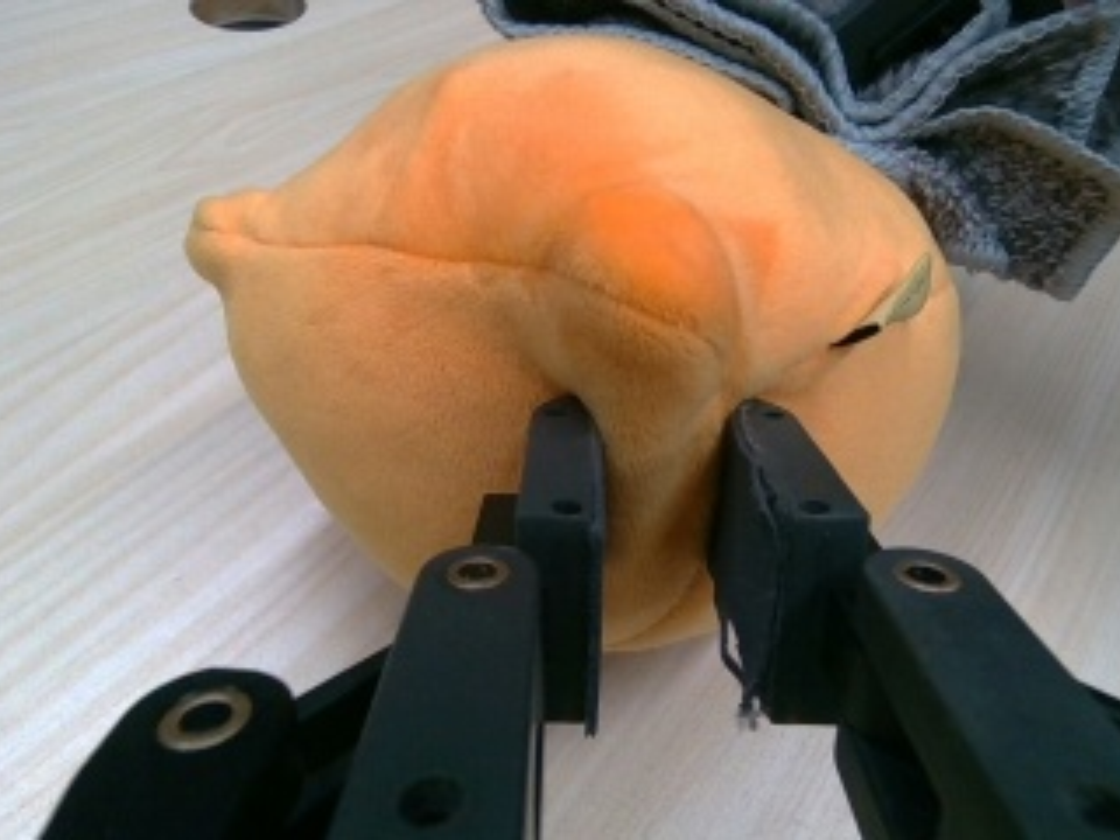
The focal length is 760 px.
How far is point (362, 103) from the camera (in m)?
0.303
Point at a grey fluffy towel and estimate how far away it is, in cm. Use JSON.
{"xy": [1006, 120], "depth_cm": 14.8}
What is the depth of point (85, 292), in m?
0.223
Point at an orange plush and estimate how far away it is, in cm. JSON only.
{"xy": [579, 229], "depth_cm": 8.8}
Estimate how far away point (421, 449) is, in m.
0.105
